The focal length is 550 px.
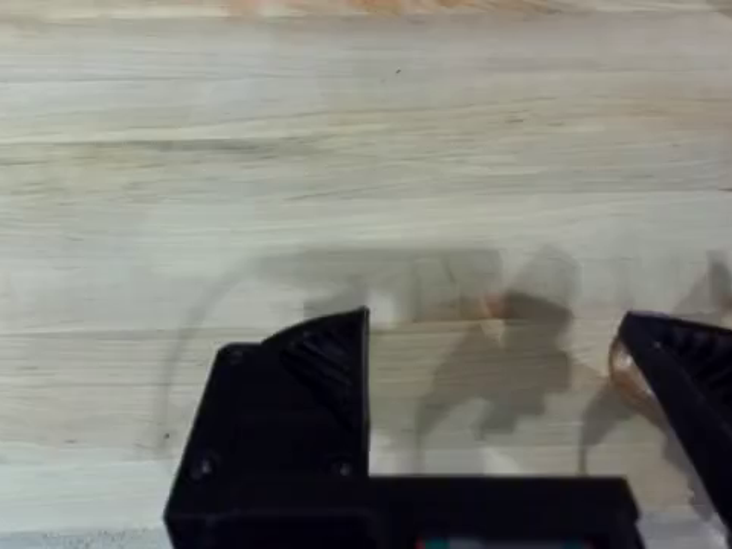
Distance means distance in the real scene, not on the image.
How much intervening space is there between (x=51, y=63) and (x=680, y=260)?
19.02 inches

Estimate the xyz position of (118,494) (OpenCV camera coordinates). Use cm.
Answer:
(-17.4, 15.5, 39.0)

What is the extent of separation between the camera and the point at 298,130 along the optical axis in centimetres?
40.8

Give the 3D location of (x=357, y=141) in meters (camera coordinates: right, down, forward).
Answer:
(-0.006, -0.098, 0.408)

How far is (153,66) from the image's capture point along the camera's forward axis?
16.16 inches

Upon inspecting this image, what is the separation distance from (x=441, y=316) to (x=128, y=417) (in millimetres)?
233

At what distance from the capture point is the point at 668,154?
40.9 cm

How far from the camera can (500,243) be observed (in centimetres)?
40.4

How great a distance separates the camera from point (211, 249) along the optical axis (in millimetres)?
402

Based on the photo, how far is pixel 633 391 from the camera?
39.1 cm

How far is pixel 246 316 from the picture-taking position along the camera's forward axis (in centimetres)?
39.9

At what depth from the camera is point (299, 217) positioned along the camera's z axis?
1.326ft

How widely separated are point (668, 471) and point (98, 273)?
434 mm

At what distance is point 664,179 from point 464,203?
0.15 m

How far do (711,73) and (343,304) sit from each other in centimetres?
32.4

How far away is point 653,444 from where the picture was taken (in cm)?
39.6

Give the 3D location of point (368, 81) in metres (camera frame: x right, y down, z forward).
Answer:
(0.002, -0.142, 0.411)

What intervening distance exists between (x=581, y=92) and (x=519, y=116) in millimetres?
51
